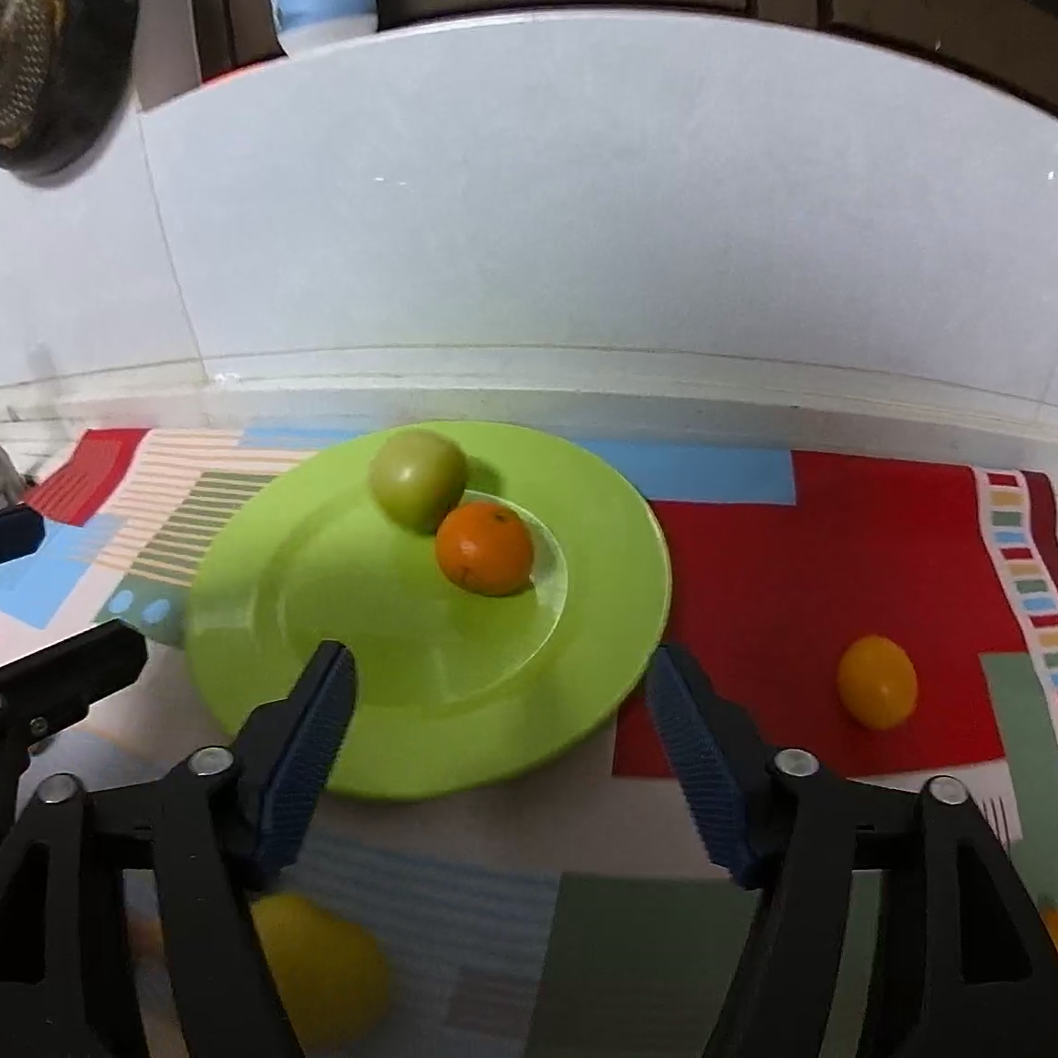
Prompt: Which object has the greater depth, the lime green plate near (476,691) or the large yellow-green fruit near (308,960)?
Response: the lime green plate

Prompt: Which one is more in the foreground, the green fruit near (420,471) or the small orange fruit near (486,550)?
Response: the small orange fruit

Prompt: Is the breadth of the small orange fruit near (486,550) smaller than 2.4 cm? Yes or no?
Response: no

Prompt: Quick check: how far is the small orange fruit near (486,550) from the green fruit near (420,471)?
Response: 6.1 cm

